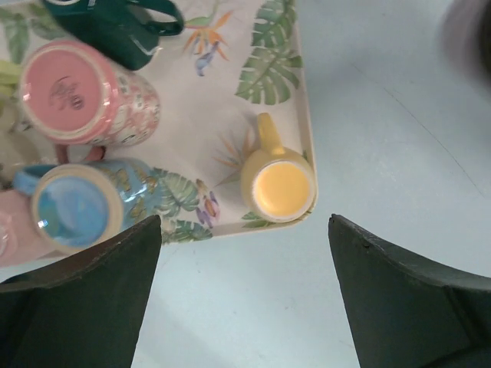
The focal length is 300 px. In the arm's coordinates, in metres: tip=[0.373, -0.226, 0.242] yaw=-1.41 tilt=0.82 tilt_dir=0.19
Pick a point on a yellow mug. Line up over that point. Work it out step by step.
Yellow mug: pixel (278, 188)
Spot straight below the gripper: (251, 197)
Offset right in the picture ≈ 0.025 m
Offset up in the picture ≈ 0.008 m
Picture right, in the arm's axes = (cos(yaw), sin(yaw)) = (cos(-1.41), sin(-1.41)) = (0.160, -0.987)
Picture up, in the arm's axes = (-sin(yaw), cos(yaw)) = (0.987, 0.160)
Move = offset right × picture right + offset up × picture up = 0.025 × (0.160, -0.987) + 0.008 × (0.987, 0.160) = (0.012, -0.023) m
Target = tip + move = (0.373, -0.226) + (0.012, -0.023) = (0.385, -0.249) m
Length of the move = √(0.012² + (-0.023)²) = 0.026 m
Already lined up (within 0.02 m)? 0.026 ≥ 0.02, so no
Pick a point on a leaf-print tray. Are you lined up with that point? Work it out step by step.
Leaf-print tray: pixel (231, 69)
Spot straight below the gripper: (251, 197)
Offset right in the picture ≈ -0.024 m
Offset up in the picture ≈ 0.144 m
Picture right, in the arm's axes = (cos(yaw), sin(yaw)) = (cos(-1.41), sin(-1.41)) = (0.160, -0.987)
Picture up, in the arm's axes = (-sin(yaw), cos(yaw)) = (0.987, 0.160)
Move = offset right × picture right + offset up × picture up = -0.024 × (0.160, -0.987) + 0.144 × (0.987, 0.160) = (0.138, 0.047) m
Target = tip + move = (0.373, -0.226) + (0.138, 0.047) = (0.511, -0.179) m
Length of the move = √(0.138² + 0.047²) = 0.146 m
Lined up (within 0.02 m)? 0.146 ≥ 0.02, so no
